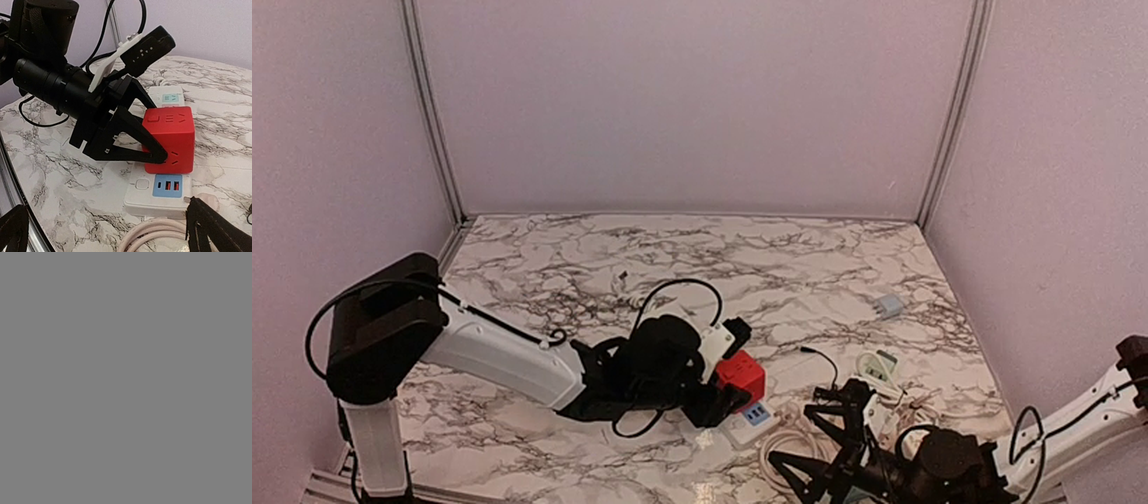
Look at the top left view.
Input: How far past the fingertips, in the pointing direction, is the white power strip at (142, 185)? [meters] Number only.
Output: 0.09
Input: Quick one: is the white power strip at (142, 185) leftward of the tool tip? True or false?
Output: false
